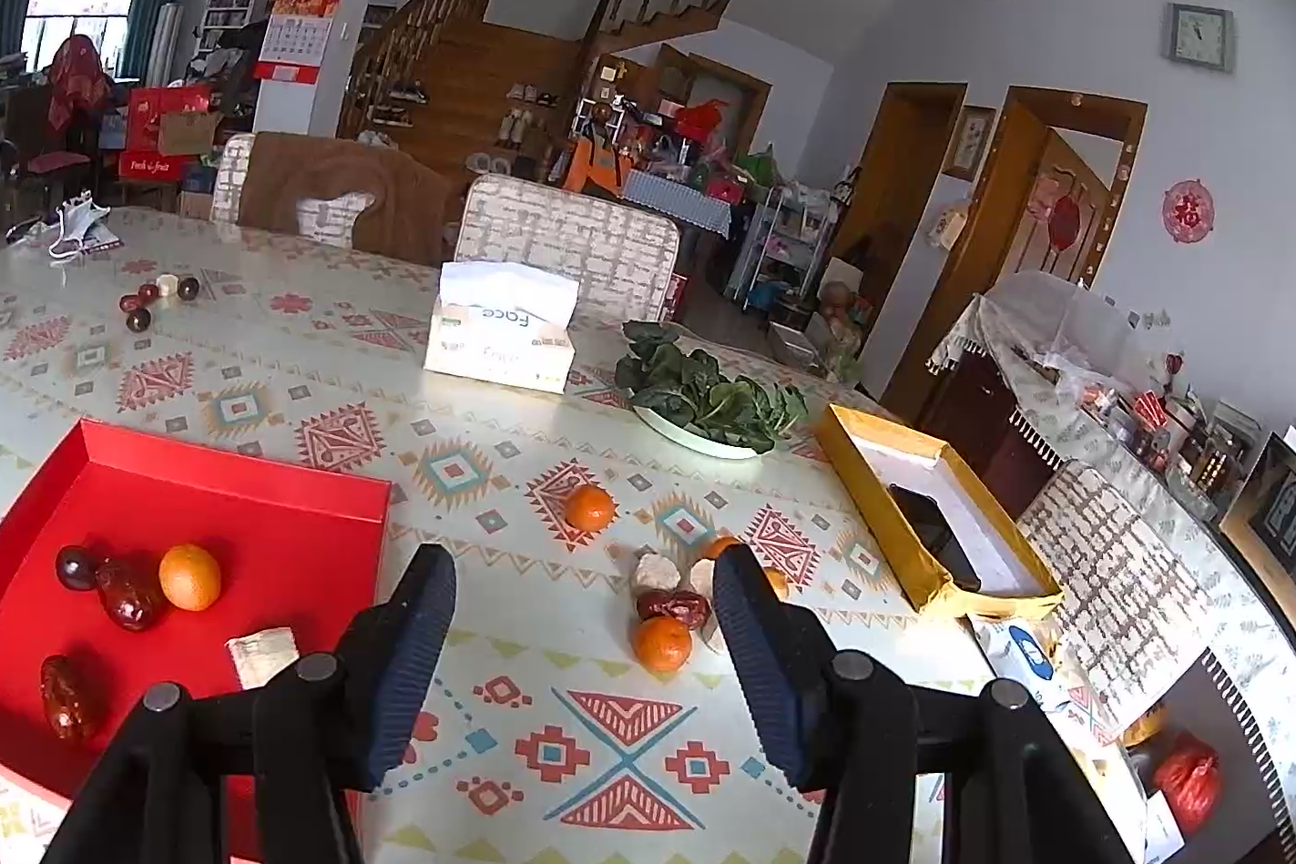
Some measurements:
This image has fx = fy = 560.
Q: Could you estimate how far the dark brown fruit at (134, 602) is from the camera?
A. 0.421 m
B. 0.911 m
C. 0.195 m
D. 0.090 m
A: C.
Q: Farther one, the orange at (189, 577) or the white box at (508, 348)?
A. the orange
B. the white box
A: B.
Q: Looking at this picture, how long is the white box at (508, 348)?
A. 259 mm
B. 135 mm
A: B.
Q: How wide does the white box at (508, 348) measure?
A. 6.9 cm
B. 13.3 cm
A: A.
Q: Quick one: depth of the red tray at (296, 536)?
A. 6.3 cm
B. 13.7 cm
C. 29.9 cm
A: C.
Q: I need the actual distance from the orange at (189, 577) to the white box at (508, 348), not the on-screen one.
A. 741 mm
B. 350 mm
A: B.
